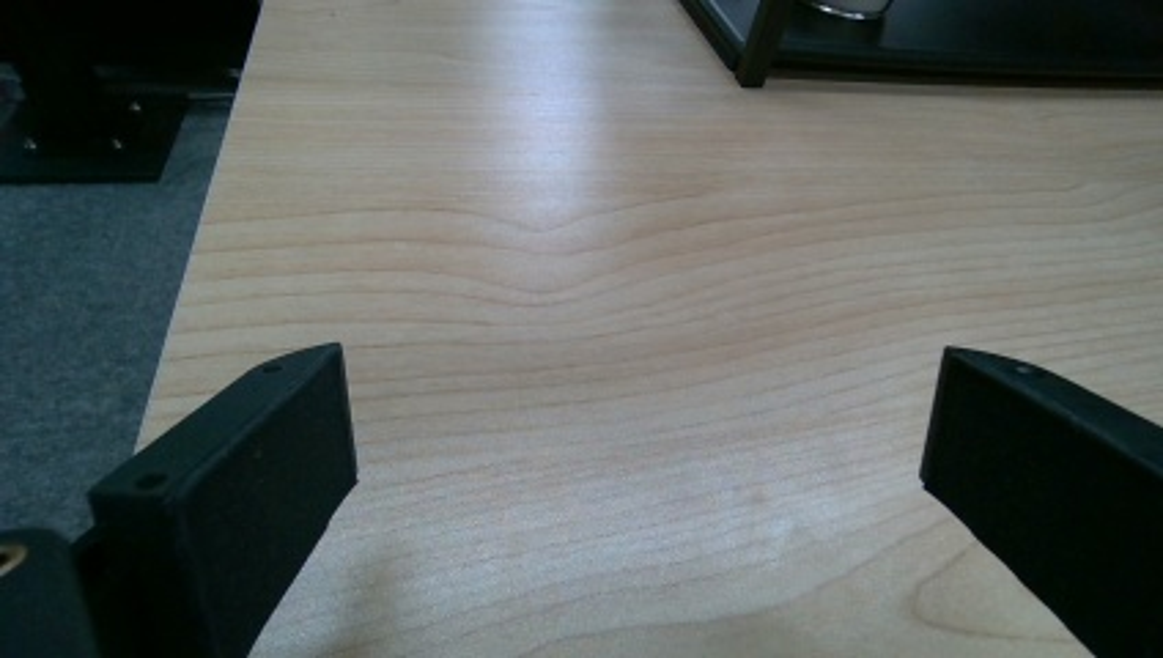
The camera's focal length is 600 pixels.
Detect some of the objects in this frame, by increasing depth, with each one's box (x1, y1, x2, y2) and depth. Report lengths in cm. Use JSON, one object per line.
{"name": "black metal frame", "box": [0, 345, 357, 658], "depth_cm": 6.7}
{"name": "black metal frame", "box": [680, 0, 1163, 88], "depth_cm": 28.6}
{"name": "black metal frame", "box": [0, 0, 258, 184], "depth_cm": 116.0}

